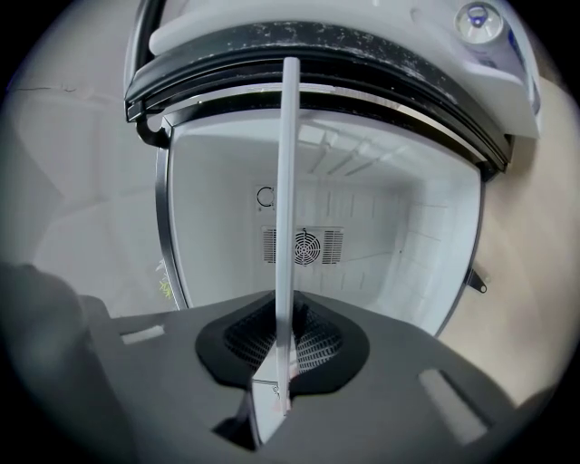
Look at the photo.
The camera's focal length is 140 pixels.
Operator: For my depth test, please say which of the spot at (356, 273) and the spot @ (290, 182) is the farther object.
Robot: the spot at (356, 273)
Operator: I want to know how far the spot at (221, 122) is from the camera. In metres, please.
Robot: 0.098 metres
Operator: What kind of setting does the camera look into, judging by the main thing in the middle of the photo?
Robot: An open, empty mini fridge
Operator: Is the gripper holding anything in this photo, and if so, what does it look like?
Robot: It appears to be holding a thin, flat white panel seen edge-on.
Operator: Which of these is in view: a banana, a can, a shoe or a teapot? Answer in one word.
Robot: Can
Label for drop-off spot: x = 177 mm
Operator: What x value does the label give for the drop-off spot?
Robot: 177 mm
